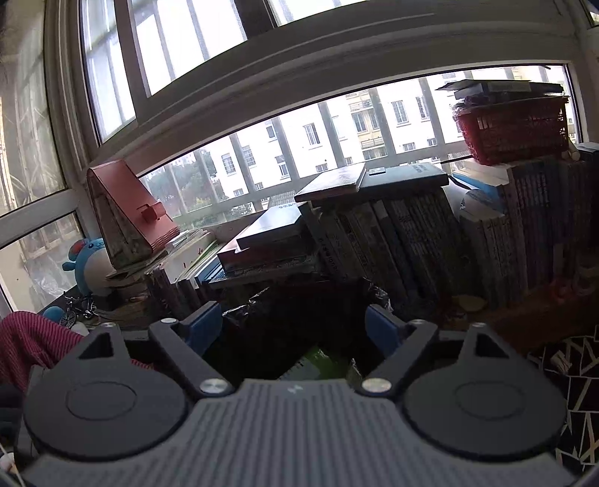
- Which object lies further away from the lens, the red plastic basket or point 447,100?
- point 447,100
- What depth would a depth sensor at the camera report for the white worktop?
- can't see any white worktop
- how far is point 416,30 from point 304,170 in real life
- 37.7 cm
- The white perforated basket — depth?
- no white perforated basket visible
